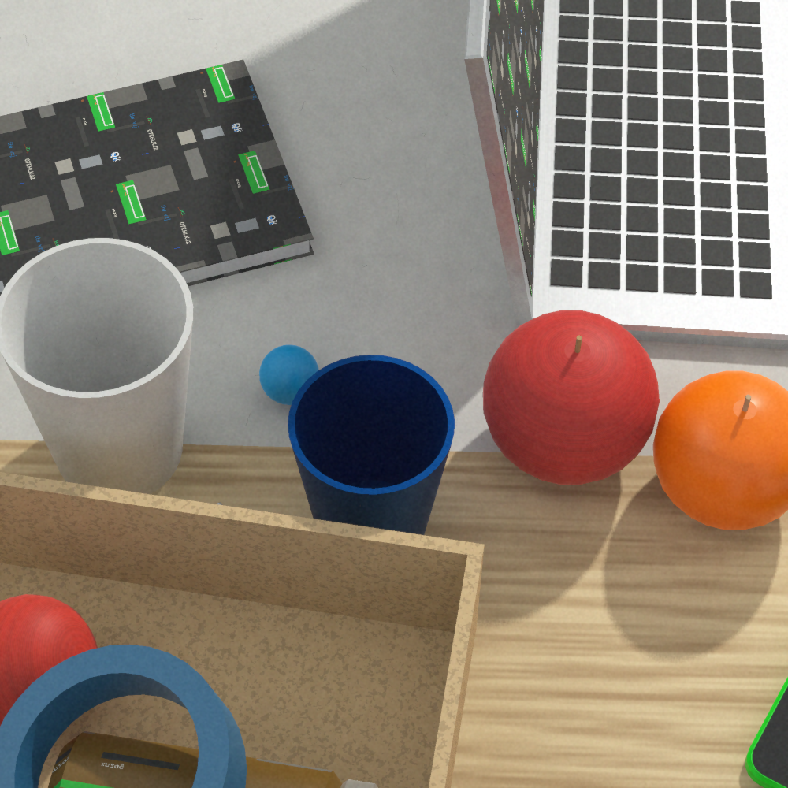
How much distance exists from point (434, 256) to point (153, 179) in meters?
0.152

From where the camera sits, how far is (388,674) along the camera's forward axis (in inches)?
35.61

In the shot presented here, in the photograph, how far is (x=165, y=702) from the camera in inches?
35.26

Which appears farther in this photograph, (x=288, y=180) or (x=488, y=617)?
(x=288, y=180)

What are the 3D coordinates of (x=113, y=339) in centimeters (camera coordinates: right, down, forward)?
(-13.2, -2.6, 95.4)

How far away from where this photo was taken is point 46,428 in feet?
2.966

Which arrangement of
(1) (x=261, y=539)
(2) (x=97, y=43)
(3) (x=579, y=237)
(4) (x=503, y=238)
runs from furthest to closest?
1. (2) (x=97, y=43)
2. (3) (x=579, y=237)
3. (4) (x=503, y=238)
4. (1) (x=261, y=539)

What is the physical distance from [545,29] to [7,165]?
302mm

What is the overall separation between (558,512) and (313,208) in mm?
220

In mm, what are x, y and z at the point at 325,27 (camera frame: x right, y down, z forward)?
(-38, -205, 1132)

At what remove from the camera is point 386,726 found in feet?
2.921

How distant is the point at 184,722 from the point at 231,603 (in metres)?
0.062

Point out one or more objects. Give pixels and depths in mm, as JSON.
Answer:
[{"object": "ball", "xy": [286, 372], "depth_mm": 968}]

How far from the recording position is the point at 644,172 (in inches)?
41.68

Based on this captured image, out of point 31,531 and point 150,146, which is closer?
point 31,531

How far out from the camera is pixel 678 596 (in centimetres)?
93.1

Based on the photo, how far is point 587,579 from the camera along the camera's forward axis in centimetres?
93.6

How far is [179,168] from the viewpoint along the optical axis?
1.056 meters
